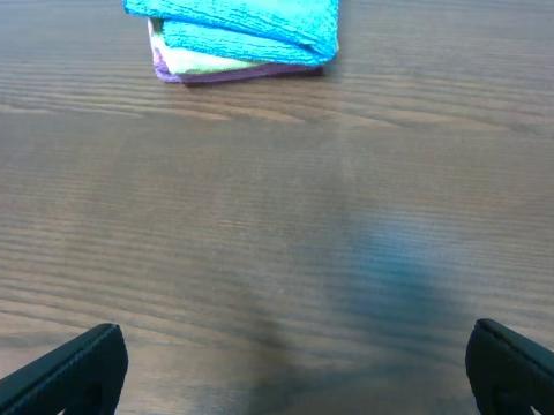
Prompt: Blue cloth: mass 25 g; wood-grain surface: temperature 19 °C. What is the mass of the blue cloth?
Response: The blue cloth has a mass of 25 g.

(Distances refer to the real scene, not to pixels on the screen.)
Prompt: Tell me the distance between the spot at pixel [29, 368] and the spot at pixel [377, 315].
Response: approx. 16.9 centimetres

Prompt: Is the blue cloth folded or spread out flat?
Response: Folded

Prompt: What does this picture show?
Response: A stack of blue, pale green and purple cloths lies at the top of a dark wood-grain surface, with two black gripper fingers at the lower corners.

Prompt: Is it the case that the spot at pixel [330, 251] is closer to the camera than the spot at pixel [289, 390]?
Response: no

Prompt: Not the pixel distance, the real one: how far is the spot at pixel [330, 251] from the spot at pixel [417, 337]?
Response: approx. 6.7 centimetres

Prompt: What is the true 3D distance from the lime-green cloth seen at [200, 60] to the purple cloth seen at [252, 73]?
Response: approx. 4.9 centimetres

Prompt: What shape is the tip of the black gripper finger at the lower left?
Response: Blunt with rounded corners

